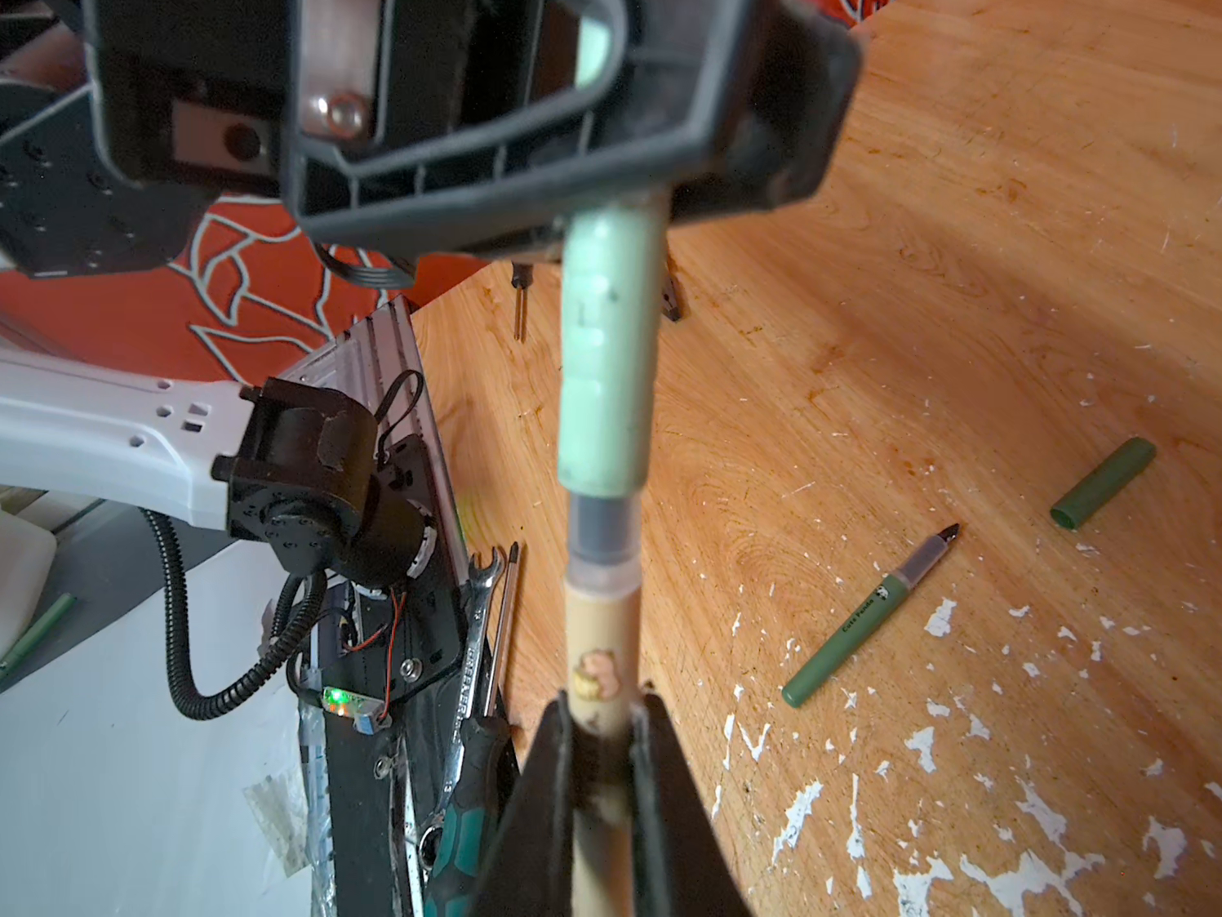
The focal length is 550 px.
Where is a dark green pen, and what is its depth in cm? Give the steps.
Pixel: (886, 598)
Edges: (788, 703), (953, 524)
Apparent size = sqrt((953 - 788)**2 + (703 - 524)**2) = 243 px
True size ~ 12.2 cm
Depth = focal length * true size / apparent size = 550 * 12.2 / 243 = 27.6 cm
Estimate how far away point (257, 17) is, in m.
0.09
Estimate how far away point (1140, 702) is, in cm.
23.0
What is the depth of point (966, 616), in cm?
26.8
